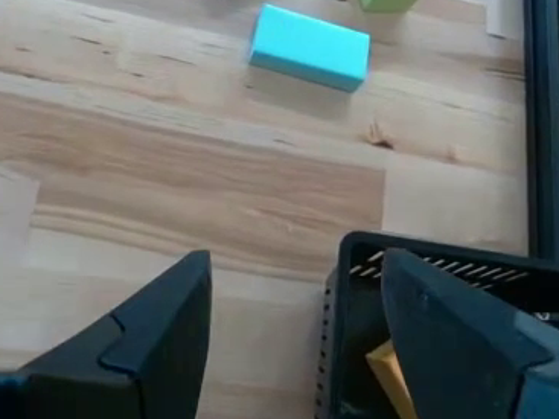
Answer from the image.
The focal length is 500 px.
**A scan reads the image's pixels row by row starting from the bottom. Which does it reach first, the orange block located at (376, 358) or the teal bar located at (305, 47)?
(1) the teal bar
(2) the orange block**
2

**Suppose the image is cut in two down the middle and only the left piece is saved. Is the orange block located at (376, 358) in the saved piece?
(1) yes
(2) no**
2

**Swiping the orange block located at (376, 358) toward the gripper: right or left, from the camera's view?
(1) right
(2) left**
2

